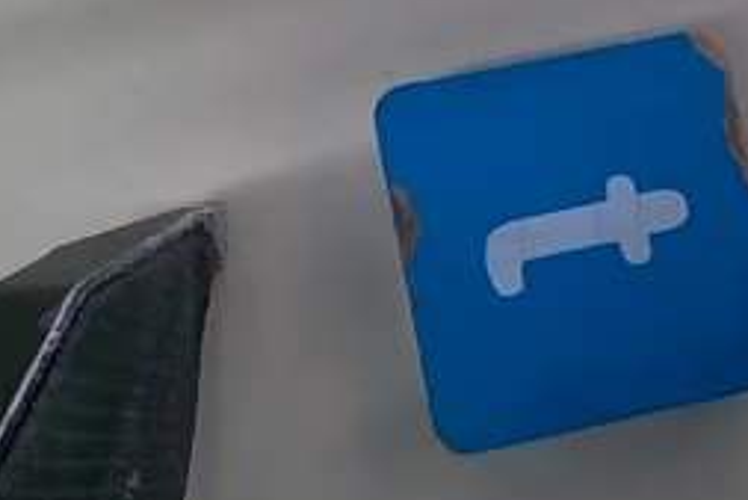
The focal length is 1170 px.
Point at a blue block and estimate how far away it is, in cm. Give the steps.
Position in the image: (583, 232)
Opposite edges: (551, 58), (627, 417)
Apparent span = √((627 − 551)² + (417 − 58)²) = 367 px
Actual span ≈ 3.0 cm
Depth = focal length × actual span / apparent span = 1170 × 3.0 / 367 = 9.6 cm
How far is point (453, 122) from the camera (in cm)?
9.6
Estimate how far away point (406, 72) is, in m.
0.106
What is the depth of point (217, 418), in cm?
9.7
